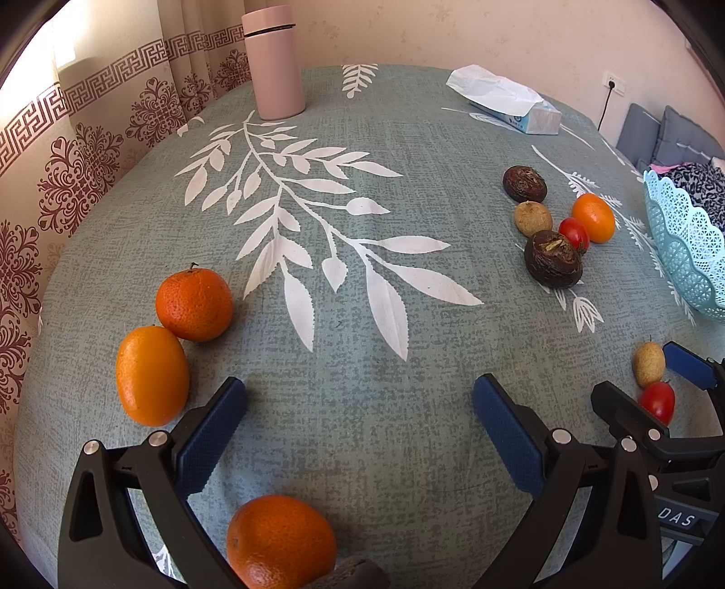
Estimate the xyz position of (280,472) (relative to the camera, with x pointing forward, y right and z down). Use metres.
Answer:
(0.093, -0.032, 0.069)

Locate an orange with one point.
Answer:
(281,542)

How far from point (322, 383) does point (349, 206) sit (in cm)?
11.9

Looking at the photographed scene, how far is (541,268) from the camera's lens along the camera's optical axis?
13.6cm

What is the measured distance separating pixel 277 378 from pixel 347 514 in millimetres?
66

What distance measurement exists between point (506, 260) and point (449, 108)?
28.0 cm

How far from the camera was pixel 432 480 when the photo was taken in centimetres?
9.1

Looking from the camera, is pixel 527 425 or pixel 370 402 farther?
pixel 370 402

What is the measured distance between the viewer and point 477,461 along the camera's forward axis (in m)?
0.093

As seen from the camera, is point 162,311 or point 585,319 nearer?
point 162,311

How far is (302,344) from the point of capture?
0.127 metres

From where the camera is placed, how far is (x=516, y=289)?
0.469 ft

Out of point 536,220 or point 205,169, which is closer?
point 536,220

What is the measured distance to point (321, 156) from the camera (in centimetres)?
22.3

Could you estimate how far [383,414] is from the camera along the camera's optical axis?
0.107 meters

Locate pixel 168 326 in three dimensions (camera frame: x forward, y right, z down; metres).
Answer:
(0.108, -0.089, 0.013)

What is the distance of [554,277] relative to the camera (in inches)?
5.20

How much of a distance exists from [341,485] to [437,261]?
125 mm
